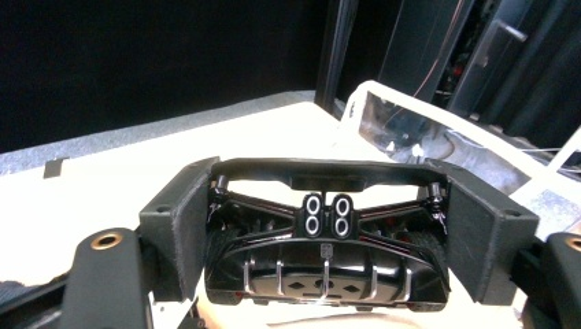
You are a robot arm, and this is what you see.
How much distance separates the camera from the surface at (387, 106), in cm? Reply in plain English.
The camera sees the surface at (387, 106) at a depth of 34.0 cm.
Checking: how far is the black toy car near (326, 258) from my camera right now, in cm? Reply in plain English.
From the viewpoint of this photo, the black toy car near (326, 258) is 8.1 cm away.
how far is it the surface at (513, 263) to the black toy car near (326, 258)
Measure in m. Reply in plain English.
In the real scene, the surface at (513, 263) and the black toy car near (326, 258) are separated by 0.045 m, point to point.
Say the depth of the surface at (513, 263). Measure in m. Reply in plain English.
The depth of the surface at (513, 263) is 0.071 m.
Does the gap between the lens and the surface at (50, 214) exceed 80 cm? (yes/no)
no
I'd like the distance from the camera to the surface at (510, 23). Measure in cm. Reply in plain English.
Measured from the camera, the surface at (510, 23) is 139.3 cm away.
